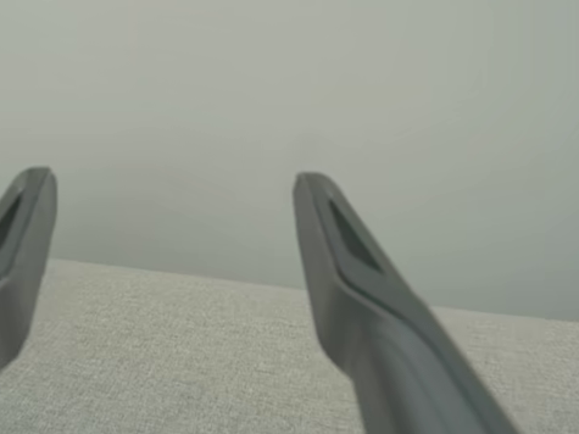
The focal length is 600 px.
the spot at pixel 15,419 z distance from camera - 297 millimetres.
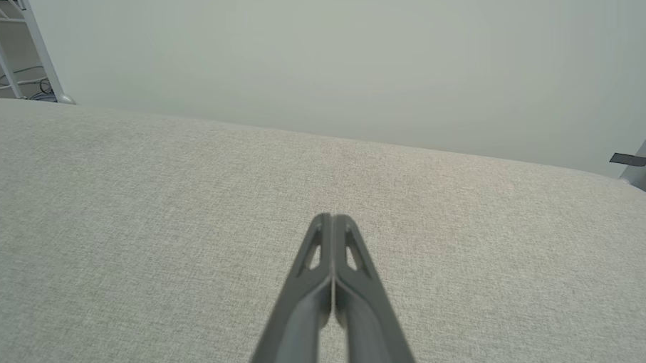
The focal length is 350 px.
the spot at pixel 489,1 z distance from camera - 527 millimetres.
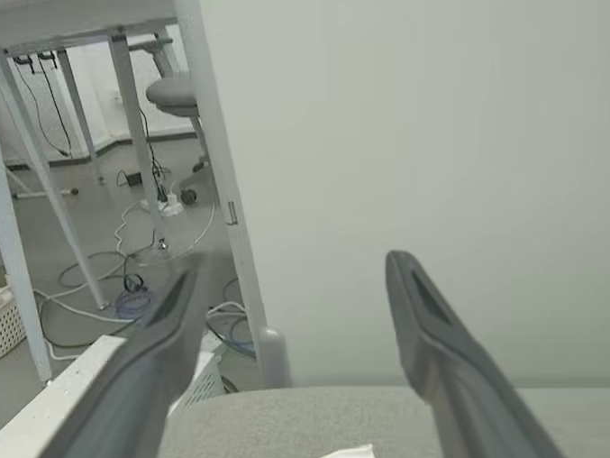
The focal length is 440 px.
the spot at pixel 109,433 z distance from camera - 64 millimetres.
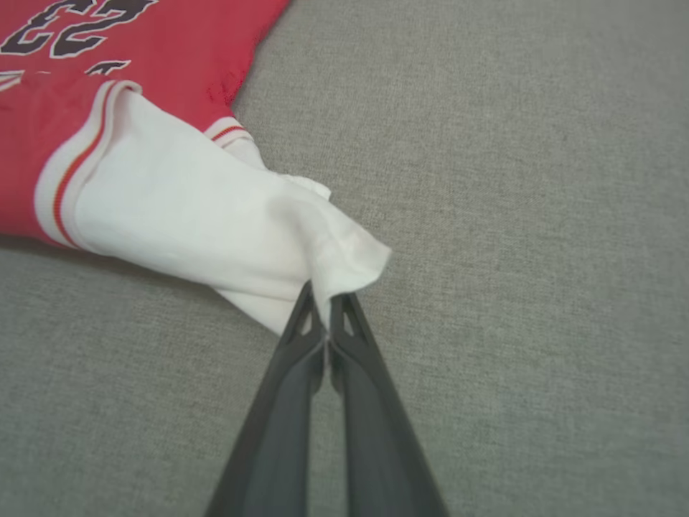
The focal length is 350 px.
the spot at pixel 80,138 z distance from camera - 116 millimetres.
